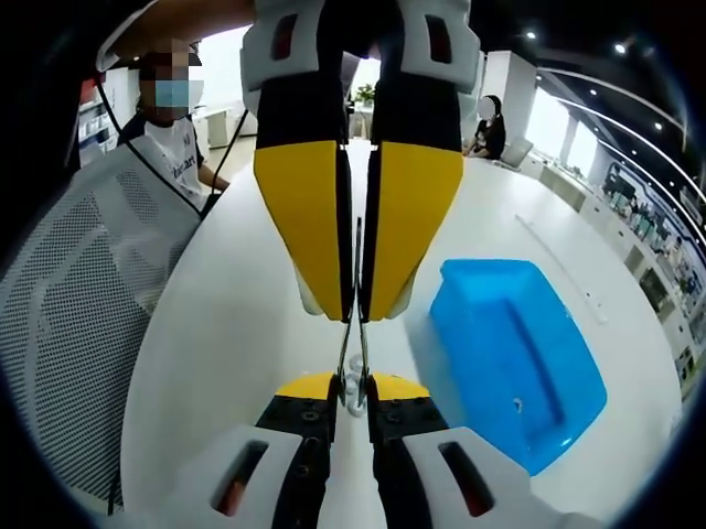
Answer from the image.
**Question:** Work out how far the spot at pixel (512, 132) is from the camera's viewpoint. Measure in inches.
**Answer:** 110.3

**Question:** Work out how far the spot at pixel (245, 289) is from the camera's viewpoint. Measure in inches.
**Answer:** 7.8

**Question:** Work out how far the spot at pixel (206, 299) is from the camera's viewpoint. Measure in inches.
**Answer:** 7.2

**Question:** Work out how far the spot at pixel (479, 423) is from the camera's viewpoint. Measure in inches.
**Answer:** 4.4

